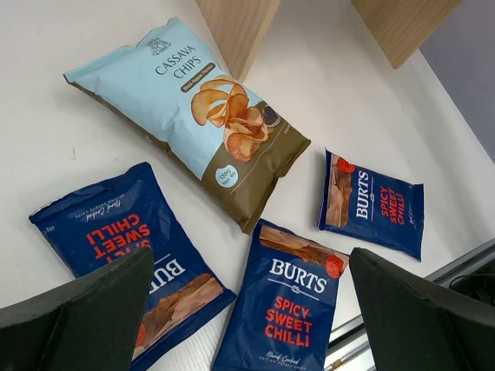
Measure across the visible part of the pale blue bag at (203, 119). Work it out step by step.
Actual size ~ 24.7 cm
Edges: (120, 48), (276, 181)
Size in the image = sqrt((276 - 120)**2 + (181 - 48)**2) = 205 px
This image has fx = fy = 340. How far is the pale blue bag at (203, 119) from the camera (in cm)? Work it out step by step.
Depth = focal length * actual size / size in the image = 340 * 24.7 / 205 = 41.0 cm
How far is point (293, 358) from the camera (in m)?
0.372
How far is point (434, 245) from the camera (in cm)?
55.7
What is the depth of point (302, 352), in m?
0.378
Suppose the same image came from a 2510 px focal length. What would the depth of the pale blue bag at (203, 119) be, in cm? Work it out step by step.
Depth = focal length * actual size / size in the image = 2510 * 24.7 / 205 = 302.4 cm
